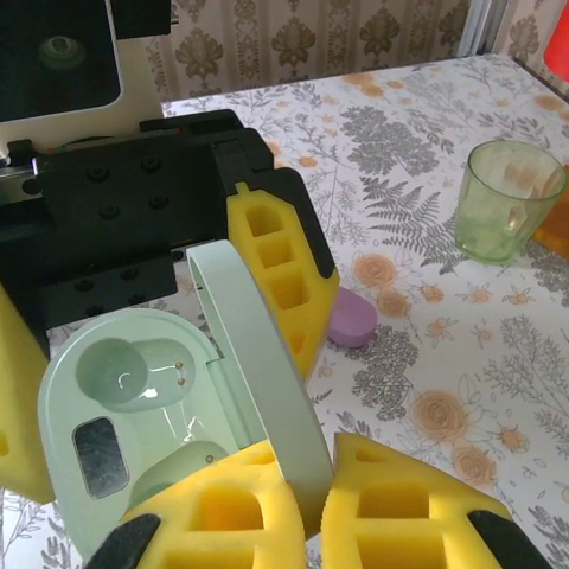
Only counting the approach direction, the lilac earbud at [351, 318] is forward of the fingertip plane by 26 centimetres.
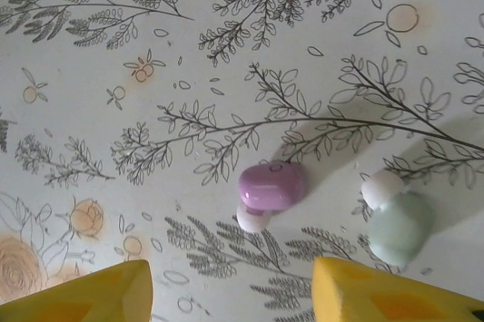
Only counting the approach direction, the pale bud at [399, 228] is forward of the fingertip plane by 2 centimetres.
